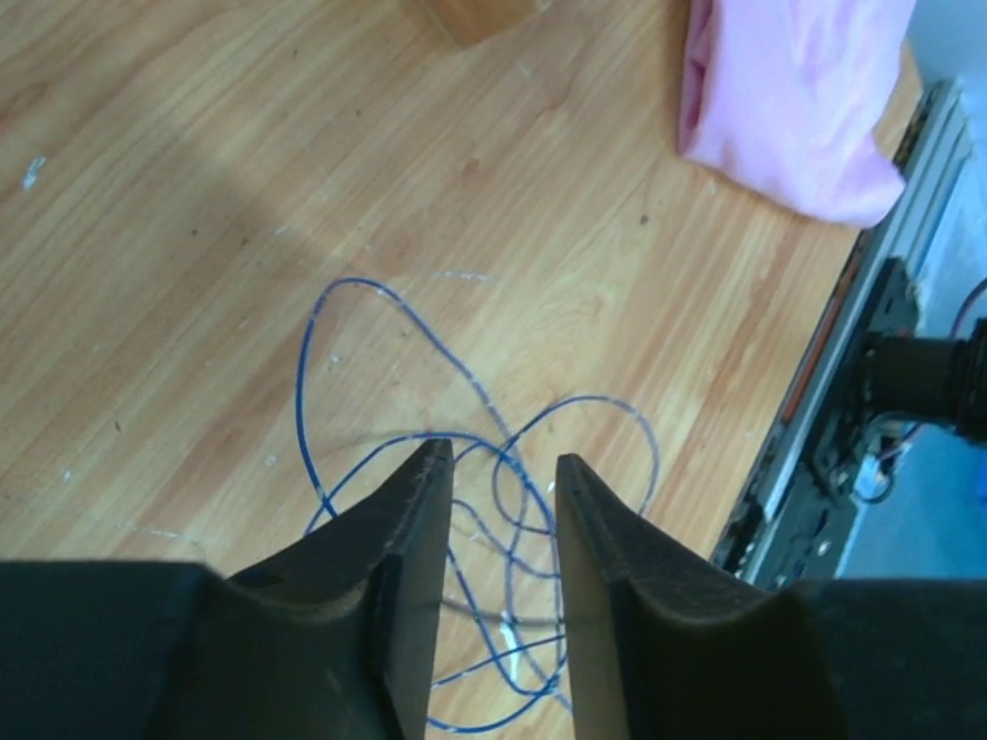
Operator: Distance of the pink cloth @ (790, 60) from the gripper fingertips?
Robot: 31.1 centimeters
